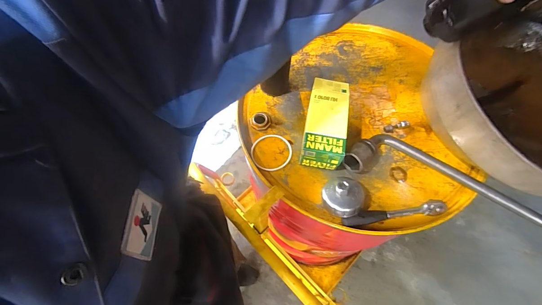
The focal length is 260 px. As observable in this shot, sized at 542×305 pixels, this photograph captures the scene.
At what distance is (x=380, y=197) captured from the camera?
1.675 feet

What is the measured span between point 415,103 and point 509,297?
49.86 inches

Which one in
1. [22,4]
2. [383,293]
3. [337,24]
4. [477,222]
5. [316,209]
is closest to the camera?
[22,4]

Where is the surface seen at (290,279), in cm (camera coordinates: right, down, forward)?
(4.4, 28.0, 56.4)

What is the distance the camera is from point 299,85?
0.644m

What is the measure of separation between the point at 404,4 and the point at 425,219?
2.000m

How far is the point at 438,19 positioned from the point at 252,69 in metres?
0.304

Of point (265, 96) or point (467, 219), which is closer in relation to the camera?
point (265, 96)

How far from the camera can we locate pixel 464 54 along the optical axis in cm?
60.7

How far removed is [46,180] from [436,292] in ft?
5.229

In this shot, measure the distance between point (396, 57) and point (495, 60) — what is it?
21.0 cm

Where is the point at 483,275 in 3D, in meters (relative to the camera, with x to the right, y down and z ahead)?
(1.054, 0.610, 1.267)

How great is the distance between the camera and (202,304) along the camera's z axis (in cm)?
37.9

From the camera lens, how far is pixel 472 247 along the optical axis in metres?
1.329

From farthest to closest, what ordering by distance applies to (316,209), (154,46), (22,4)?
(316,209), (154,46), (22,4)

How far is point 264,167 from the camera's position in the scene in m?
0.536

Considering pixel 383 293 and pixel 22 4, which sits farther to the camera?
pixel 383 293

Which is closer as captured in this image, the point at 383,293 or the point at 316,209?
the point at 316,209

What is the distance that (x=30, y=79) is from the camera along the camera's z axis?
0.526 ft

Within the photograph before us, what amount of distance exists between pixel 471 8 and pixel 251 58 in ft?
1.090

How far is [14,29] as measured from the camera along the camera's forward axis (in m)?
0.156

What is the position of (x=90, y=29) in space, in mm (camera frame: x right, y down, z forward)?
(-126, -85, 178)

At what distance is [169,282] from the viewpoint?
316 mm
